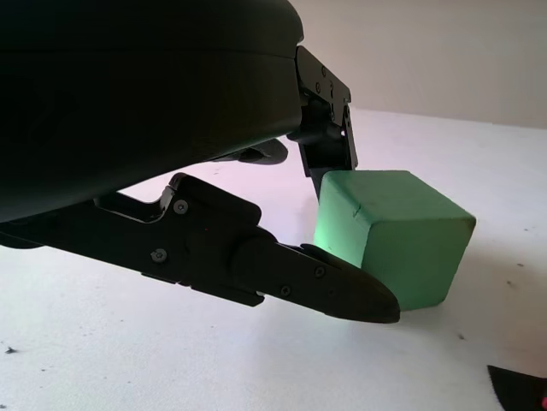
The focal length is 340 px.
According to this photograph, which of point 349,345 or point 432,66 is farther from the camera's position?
point 432,66

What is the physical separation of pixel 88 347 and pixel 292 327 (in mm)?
76

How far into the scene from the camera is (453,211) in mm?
130

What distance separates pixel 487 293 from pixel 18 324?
0.657ft

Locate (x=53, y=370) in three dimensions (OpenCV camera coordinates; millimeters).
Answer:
(-74, 57, 113)

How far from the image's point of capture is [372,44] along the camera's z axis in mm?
489

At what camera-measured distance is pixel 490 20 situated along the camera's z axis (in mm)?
446

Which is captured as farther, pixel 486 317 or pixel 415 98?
pixel 415 98

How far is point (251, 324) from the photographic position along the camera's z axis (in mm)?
135

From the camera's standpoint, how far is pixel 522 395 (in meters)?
0.113

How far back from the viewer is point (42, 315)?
0.133 m

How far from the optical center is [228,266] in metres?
0.086

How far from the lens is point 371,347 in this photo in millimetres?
128

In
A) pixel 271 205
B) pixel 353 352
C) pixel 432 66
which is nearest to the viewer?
pixel 353 352

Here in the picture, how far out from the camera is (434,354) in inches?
4.94

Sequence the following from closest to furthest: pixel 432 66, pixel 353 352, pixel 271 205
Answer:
pixel 353 352
pixel 271 205
pixel 432 66

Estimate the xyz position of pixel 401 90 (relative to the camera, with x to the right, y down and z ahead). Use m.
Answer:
(0.193, -0.167, 0.499)

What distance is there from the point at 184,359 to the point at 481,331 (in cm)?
11.8

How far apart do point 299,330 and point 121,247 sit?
84mm

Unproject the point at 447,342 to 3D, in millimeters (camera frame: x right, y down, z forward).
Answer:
(69, 55, 131)

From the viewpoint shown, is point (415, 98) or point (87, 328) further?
point (415, 98)

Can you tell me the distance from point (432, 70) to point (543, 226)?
0.345 m
